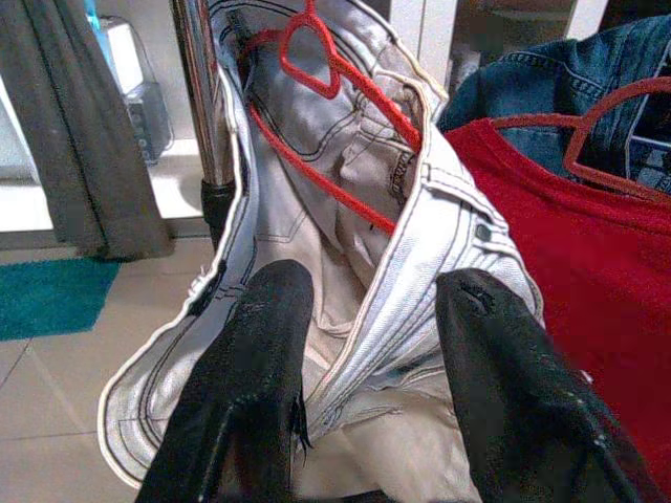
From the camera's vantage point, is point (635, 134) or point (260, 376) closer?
point (260, 376)

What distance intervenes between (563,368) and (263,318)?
4.9cm

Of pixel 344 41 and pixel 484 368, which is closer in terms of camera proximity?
pixel 484 368

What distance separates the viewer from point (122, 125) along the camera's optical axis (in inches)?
41.23

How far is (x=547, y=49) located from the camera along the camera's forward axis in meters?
0.357

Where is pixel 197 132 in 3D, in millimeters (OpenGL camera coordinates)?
(-87, 71, -256)

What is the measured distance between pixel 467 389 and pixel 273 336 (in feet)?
0.129

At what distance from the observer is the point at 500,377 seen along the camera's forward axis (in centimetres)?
6.8

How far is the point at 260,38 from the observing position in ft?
0.875

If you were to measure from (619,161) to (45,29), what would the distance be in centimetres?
109.4

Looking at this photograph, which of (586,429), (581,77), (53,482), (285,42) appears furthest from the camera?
(53,482)

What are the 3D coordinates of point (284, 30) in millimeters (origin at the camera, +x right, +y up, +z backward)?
(-34, 129, -251)

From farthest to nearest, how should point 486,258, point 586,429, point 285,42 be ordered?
point 285,42 > point 486,258 > point 586,429

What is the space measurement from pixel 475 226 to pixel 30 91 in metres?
1.139

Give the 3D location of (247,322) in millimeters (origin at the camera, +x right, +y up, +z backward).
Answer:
(-16, -12, -74)

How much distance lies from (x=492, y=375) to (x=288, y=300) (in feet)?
0.126

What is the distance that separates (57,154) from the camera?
103.9 cm

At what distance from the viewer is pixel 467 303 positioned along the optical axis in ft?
0.276

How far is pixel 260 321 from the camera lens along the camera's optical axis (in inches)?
2.93

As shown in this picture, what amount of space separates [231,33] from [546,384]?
0.893ft

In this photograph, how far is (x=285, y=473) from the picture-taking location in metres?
0.073

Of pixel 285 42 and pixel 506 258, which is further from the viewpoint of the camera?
pixel 285 42

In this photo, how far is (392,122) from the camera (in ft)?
0.678
